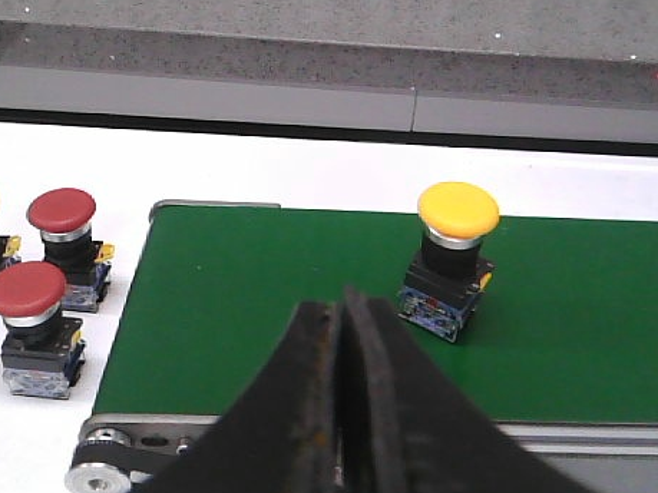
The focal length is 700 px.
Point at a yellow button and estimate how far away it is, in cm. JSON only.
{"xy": [459, 209], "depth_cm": 32.4}
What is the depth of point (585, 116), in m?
0.619
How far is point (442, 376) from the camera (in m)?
0.090
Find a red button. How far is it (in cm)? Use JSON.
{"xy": [26, 288], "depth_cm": 36.2}
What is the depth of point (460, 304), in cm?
33.8
